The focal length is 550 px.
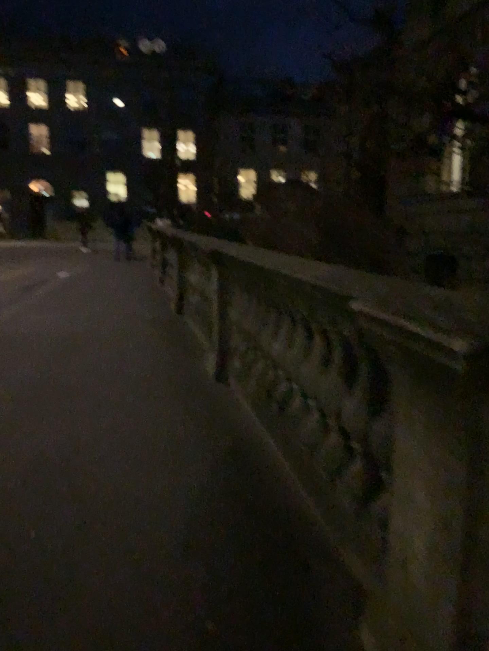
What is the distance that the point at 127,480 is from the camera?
9.09ft

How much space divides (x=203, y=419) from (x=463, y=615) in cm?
247

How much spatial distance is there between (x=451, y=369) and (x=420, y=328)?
12cm

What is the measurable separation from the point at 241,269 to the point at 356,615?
242cm

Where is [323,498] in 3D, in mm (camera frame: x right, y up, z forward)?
(348, -785, 2377)

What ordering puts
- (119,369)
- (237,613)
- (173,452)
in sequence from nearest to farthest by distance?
(237,613)
(173,452)
(119,369)

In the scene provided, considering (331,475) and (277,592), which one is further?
(331,475)

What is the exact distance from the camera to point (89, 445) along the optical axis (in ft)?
10.5

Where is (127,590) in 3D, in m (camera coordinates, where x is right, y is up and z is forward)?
(-0.41, -0.97, 1.95)

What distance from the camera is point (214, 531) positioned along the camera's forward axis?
91.1 inches

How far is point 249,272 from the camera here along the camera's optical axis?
11.8 feet

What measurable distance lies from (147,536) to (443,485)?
4.62ft

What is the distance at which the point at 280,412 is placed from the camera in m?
3.16

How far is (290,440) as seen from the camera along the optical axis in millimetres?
2922

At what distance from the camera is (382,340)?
1706 mm

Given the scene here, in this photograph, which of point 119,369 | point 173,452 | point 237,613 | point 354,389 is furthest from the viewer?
point 119,369

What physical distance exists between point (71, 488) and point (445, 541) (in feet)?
6.42

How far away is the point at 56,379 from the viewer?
4.54 meters

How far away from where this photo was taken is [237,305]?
414 cm

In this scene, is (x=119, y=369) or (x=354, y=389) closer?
(x=354, y=389)

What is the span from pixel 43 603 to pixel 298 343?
65.6 inches

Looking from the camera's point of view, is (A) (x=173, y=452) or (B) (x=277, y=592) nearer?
(B) (x=277, y=592)

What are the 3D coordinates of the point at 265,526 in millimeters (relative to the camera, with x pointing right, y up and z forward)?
(92, -896, 2350)
